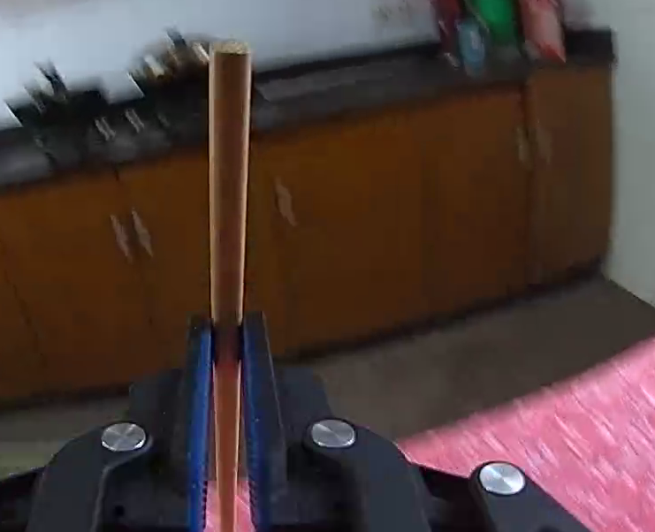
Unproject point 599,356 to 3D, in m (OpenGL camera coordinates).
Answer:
(0.839, -0.295, -1.512)

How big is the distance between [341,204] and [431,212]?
282mm

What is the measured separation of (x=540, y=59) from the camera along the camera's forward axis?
1616 millimetres

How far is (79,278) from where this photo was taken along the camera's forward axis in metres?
1.41

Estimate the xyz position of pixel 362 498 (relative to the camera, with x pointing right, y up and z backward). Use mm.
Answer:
(6, -31, -68)

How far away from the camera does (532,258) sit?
1758 millimetres

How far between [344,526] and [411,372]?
62.47 inches

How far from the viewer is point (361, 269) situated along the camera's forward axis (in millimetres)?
1607

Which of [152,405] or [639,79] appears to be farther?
[639,79]

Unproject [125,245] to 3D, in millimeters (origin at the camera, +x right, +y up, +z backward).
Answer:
(-541, 50, -1405)

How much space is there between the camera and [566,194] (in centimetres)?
169.2

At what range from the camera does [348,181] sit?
1491 millimetres

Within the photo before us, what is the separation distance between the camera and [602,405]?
19.41 inches

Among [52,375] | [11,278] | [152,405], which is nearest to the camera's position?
[152,405]

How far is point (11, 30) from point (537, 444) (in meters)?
1.99

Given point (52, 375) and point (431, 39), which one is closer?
point (52, 375)

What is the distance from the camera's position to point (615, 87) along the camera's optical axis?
1.60m

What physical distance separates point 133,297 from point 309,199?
565mm

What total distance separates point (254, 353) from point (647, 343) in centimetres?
176.7

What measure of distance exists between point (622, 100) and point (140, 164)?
5.035 ft

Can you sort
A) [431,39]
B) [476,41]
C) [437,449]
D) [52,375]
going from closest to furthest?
1. [437,449]
2. [52,375]
3. [476,41]
4. [431,39]

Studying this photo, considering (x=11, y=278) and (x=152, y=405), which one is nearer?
(x=152, y=405)

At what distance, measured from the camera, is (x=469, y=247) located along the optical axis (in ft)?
5.49
